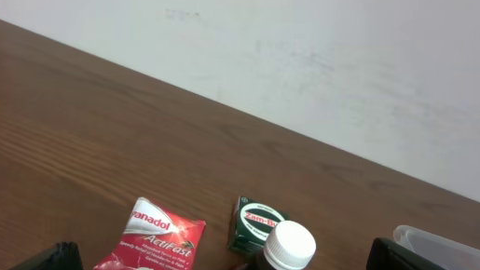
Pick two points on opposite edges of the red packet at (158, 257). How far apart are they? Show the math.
Physical size ≈ 6.3 cm
Edge pixels: (116, 245), (192, 267)
Size in pixels = sqrt((192 - 116)^2 + (267 - 245)^2) = 79 px
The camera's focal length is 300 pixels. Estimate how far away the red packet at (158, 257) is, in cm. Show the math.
Depth = focal length * physical size / size in pixels = 300 * 6.3 / 79 = 23.9 cm
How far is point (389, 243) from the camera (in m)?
0.086
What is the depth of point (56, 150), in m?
0.358
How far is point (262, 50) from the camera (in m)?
0.571
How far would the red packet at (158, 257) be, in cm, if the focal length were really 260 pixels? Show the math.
Depth = focal length * physical size / size in pixels = 260 * 6.3 / 79 = 20.7 cm
